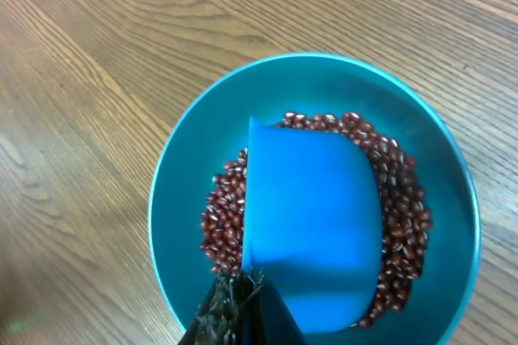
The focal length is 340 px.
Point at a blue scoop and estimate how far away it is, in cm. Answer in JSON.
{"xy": [312, 217], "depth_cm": 10.7}
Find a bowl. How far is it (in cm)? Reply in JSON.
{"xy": [310, 83], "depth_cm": 19.3}
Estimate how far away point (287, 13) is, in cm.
29.1
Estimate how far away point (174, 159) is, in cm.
20.9
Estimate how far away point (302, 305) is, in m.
0.108
